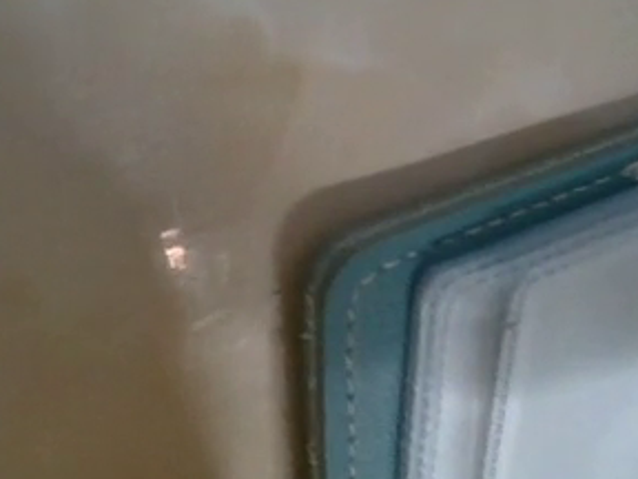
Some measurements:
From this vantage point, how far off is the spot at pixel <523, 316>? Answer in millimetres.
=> 102 mm
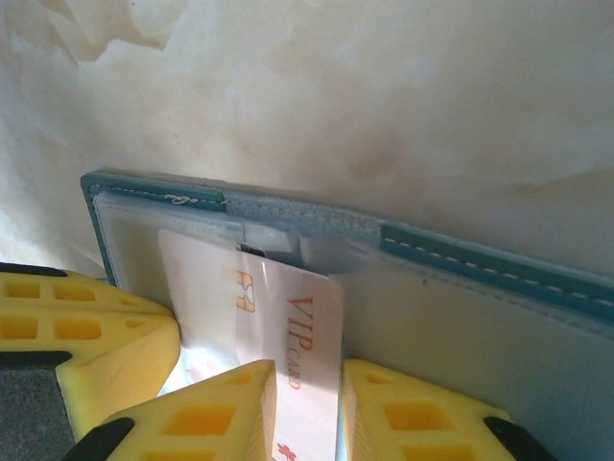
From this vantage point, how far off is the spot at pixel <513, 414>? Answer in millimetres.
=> 77 mm
